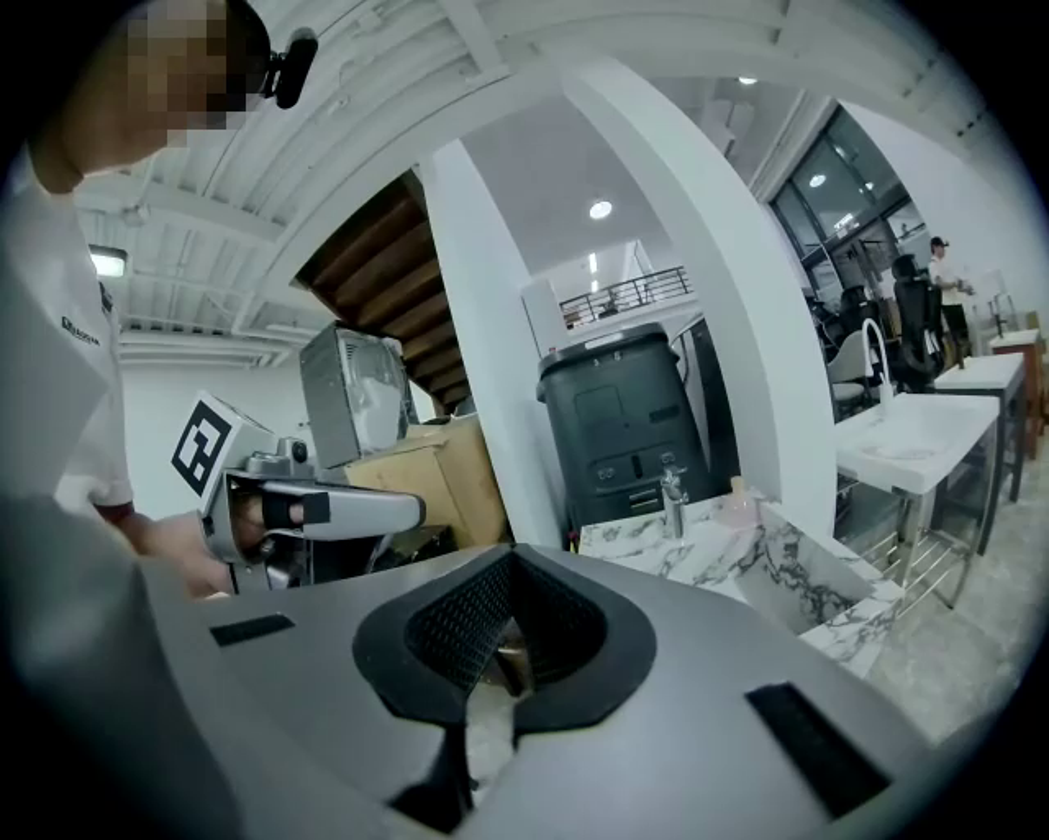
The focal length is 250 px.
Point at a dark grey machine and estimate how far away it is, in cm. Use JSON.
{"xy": [613, 392], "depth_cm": 86.3}
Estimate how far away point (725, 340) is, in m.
0.597
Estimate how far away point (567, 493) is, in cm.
100.8
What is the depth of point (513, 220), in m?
4.051
